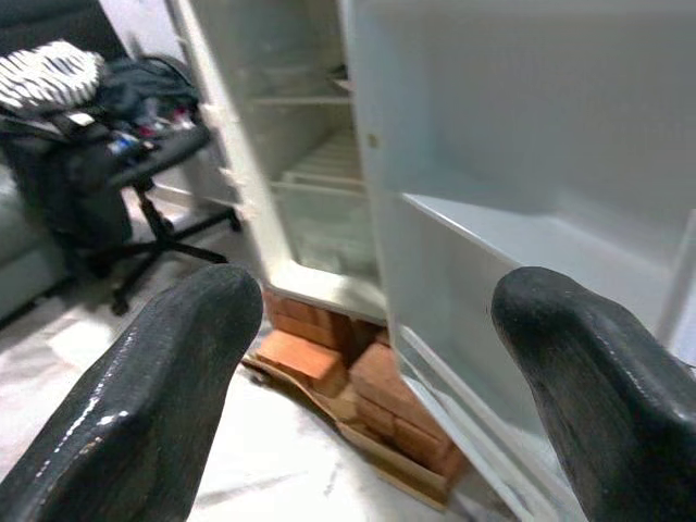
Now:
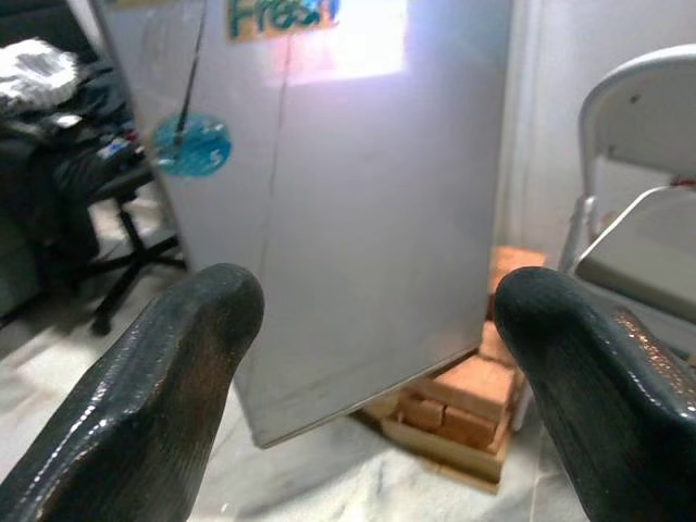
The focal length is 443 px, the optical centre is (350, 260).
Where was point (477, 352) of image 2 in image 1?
hidden
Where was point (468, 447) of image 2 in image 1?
[417, 462]
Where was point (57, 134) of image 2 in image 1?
[73, 131]
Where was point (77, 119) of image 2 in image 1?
[93, 115]
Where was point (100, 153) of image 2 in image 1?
[110, 148]
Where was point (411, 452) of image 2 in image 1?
[367, 460]
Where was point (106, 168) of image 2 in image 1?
[114, 161]
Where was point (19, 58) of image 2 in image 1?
[46, 60]
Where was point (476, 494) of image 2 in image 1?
[425, 510]
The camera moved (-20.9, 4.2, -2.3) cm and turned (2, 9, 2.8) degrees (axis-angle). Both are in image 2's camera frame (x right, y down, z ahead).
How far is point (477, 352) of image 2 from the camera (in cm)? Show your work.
In image 1: hidden, so can't triangulate
Depth by eye ≈ 85.4 cm
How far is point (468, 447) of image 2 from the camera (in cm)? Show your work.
In image 1: (417, 462)
Lens distortion: small
Corrected for the turn = (417, 462) rotated by (-2, -9, -2.8) degrees = (358, 476)
Shift in x = 358 - 468 = -110 px
Pixels from centre = 358 - 350 = 8 px
Depth = (focal length × move right - pixels from centre × move ahead) / shift = (443 × (-20.9) - 8 × (-2.3)) / (-110) = (-9258.7 - (-18.4)) / (-110) = -9240.3 / (-110) = 84.0 cm
